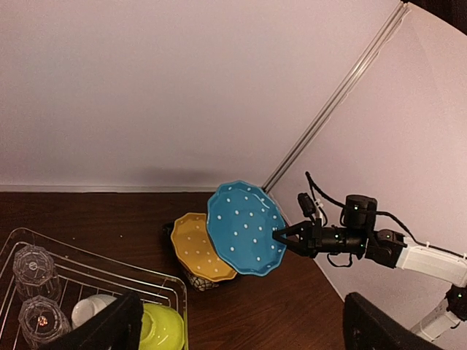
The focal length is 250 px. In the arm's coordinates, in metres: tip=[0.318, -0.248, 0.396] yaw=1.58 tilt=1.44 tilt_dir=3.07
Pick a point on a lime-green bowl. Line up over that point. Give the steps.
Lime-green bowl: pixel (163, 324)
Spot straight below the gripper: below the image
Offset right in the image: about 0.024 m
Offset up in the image: about 0.097 m
Image right, in the arm's axes = (cos(yaw), sin(yaw)) = (cos(1.58), sin(1.58)) = (-0.009, 1.000)
Image up, in the arm's axes = (-sin(yaw), cos(yaw)) = (-1.000, -0.009)
Move = offset right * image right + offset up * image up = 0.024 * (-0.009, 1.000) + 0.097 * (-1.000, -0.009) = (-0.097, 0.023) m
Goal = tip + move = (0.318, -0.248) + (-0.097, 0.023) = (0.221, -0.225) m
Length of the move = sqrt((-0.097)^2 + 0.023^2) = 0.100 m
Lined up to begin with (within 0.02 m)? 0.100 >= 0.02, so no
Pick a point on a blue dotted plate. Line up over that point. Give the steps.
Blue dotted plate: pixel (244, 216)
Spot straight below the gripper: below the image
Offset right in the image: about 0.122 m
Offset up in the image: about 0.331 m
Image right, in the arm's axes = (cos(yaw), sin(yaw)) = (cos(1.58), sin(1.58)) = (-0.009, 1.000)
Image up, in the arm's axes = (-sin(yaw), cos(yaw)) = (-1.000, -0.009)
Move = offset right * image right + offset up * image up = 0.122 * (-0.009, 1.000) + 0.331 * (-1.000, -0.009) = (-0.332, 0.119) m
Goal = tip + move = (0.318, -0.248) + (-0.332, 0.119) = (-0.014, -0.129) m
Length of the move = sqrt((-0.332)^2 + 0.119^2) = 0.353 m
Lined up to begin with (within 0.02 m)? 0.353 >= 0.02, so no
